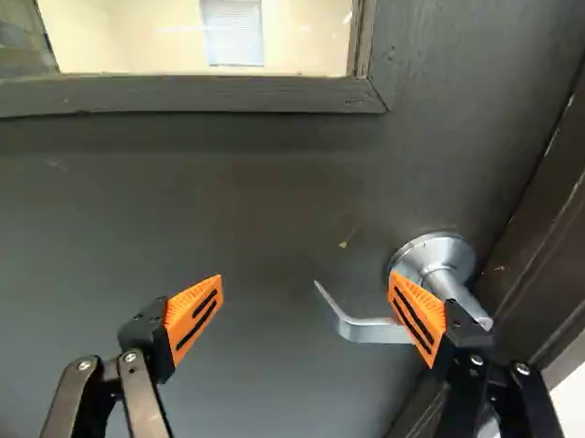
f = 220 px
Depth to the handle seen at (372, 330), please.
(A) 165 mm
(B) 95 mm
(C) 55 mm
A
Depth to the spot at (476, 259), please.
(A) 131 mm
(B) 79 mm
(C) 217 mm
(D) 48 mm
C
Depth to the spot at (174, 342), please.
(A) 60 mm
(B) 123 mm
B
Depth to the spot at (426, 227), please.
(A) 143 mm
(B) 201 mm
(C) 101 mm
B
